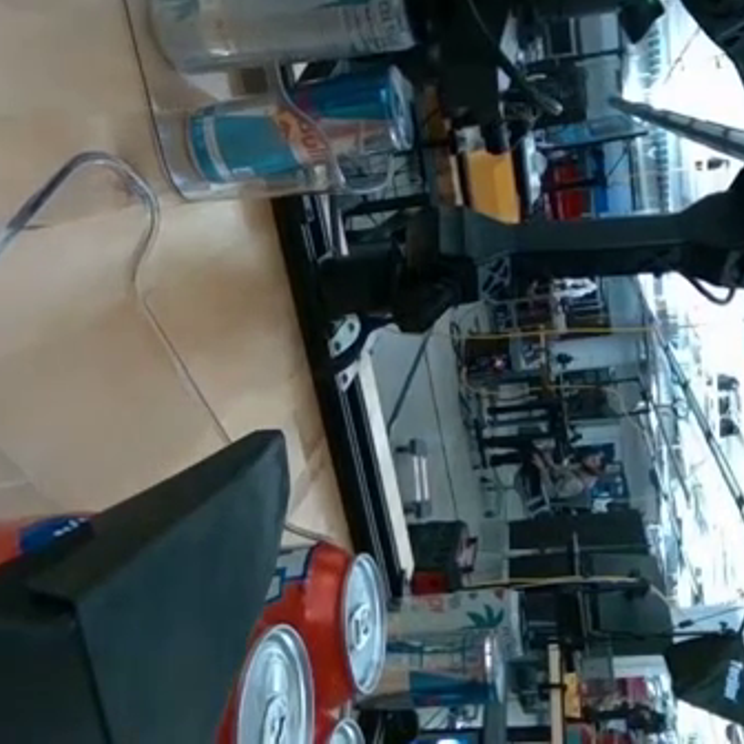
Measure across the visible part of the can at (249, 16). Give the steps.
Real size ≈ 13.0 cm
Endpoints: (154, 25), (403, 2)
Size in pixels = √((403 − 154)² + (25 − 2)²) = 250 px
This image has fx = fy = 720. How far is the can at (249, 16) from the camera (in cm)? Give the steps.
Distance from the camera = focal length × real size / size in pixels = 720 × 13.0 / 250 = 37.4 cm
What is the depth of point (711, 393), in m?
4.058
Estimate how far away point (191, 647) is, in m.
0.079
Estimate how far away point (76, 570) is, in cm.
6.6
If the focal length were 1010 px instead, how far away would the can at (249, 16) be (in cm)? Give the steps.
Distance from the camera = focal length × real size / size in pixels = 1010 × 13.0 / 250 = 52.5 cm
